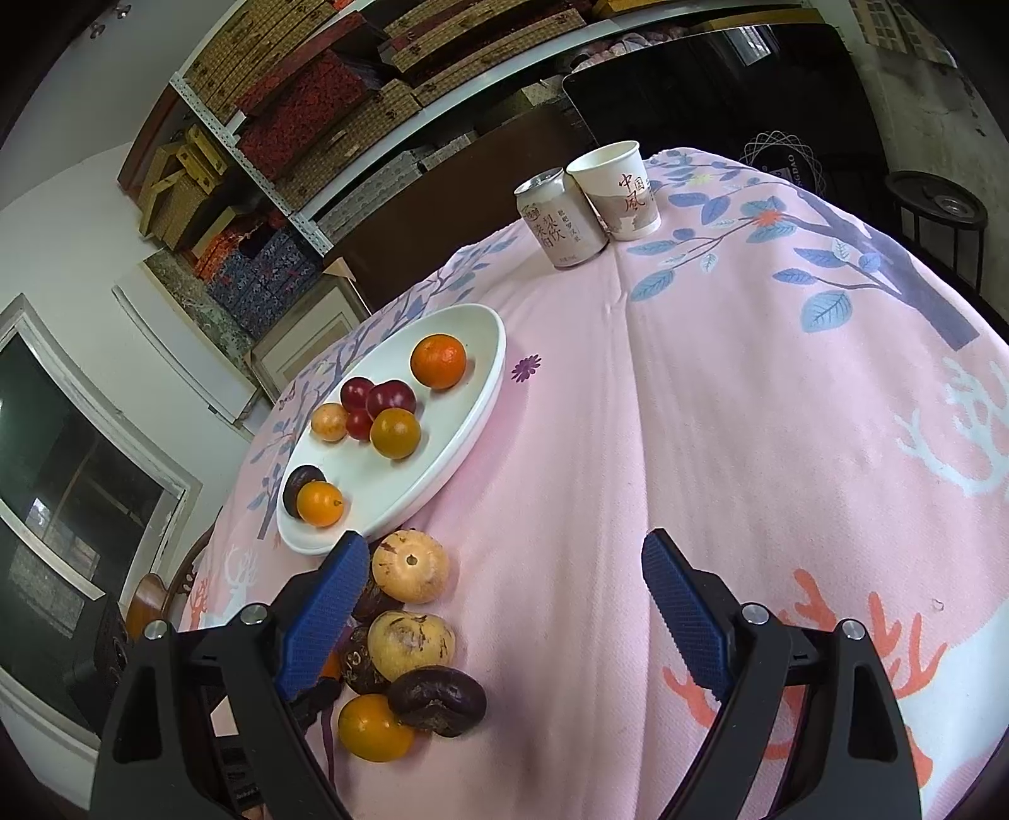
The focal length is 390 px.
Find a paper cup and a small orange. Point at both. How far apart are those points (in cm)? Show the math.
Paper cup: pixel (611, 175), depth ≈ 26.7 cm
Small orange: pixel (439, 357), depth ≈ 29.3 cm
Difference across the image ≈ 21.0 cm
Depth difference = 29.3 - 26.7 = 2.6 cm
Distance = √(difference across the image² + depth difference²) = √(21.0² + 2.6²) = 21.2 cm
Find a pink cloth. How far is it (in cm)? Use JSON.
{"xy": [755, 380], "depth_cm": 15.8}
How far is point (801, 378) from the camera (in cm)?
14.1
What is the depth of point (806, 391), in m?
0.14
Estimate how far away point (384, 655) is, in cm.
14.6
